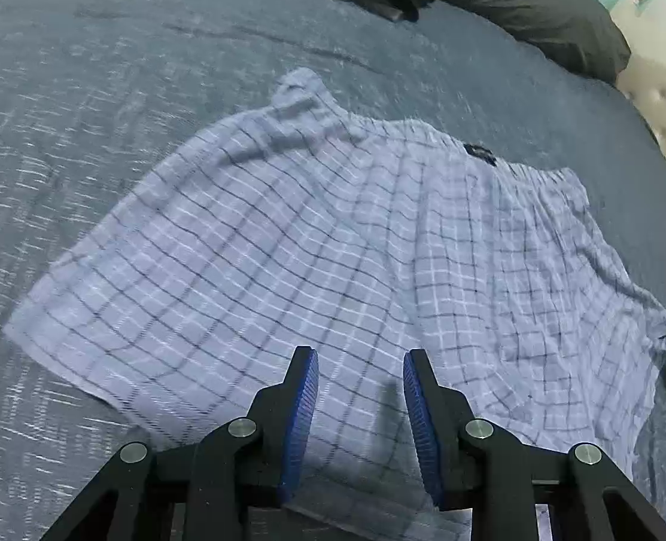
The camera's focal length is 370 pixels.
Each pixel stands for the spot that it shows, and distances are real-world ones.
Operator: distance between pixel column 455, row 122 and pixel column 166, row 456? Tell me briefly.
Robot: Roughly 337mm.
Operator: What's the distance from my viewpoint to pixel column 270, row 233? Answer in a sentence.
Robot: I'd say 173mm.
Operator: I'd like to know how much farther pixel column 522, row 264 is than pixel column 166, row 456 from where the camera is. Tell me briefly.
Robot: Estimated 151mm.
